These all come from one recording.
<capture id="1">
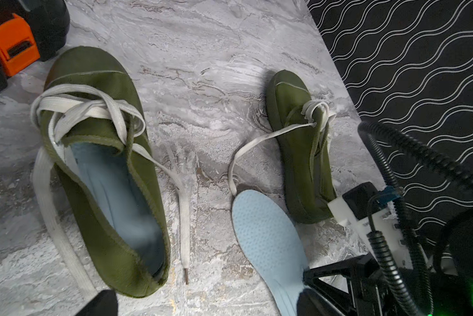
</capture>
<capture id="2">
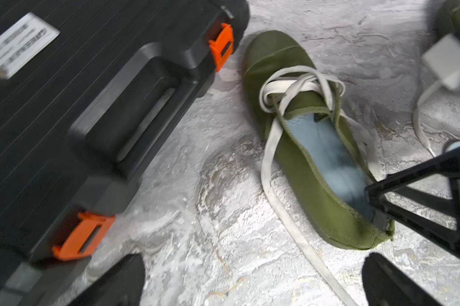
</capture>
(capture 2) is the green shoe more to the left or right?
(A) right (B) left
(A)
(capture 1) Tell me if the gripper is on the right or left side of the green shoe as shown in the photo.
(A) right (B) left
(A)
